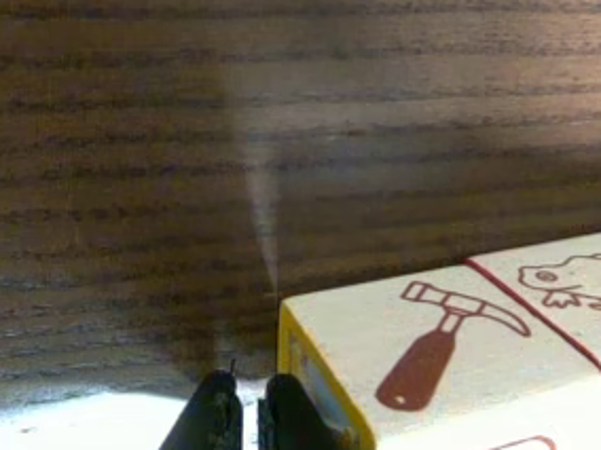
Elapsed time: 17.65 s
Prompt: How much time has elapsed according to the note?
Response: 17.65 s

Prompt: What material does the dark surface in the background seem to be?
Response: Dark wood or a wood-look finish

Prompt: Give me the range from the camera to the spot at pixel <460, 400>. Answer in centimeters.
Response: 8.0cm

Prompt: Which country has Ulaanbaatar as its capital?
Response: Ulaanbaatar is the capital of Mongolia.

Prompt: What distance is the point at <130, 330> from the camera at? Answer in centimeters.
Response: 9.2cm

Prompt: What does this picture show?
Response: It shows a close-up of a pale object with yellow edging and brown line drawings, next to dark gripper tips on a dark wood-grain surface.

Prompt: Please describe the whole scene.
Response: A dark, wood-grained surface fills most of the view, with light reflecting off parts of it. At the lower right is a pale object with a yellow-edged side, printed with a hammer and part of an animal drawing separated by a red line. Dark gripper tips reach in from the bottom edge, near a bright white patch.

